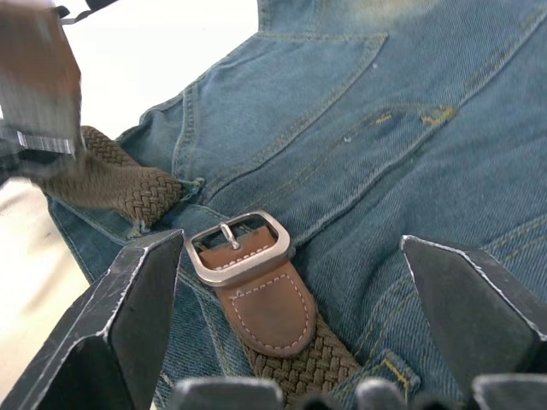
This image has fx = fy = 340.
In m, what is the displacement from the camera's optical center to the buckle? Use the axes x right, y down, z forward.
-0.004, 0.024, 0.141
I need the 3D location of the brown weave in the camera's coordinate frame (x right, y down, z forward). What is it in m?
0.018, 0.056, 0.116
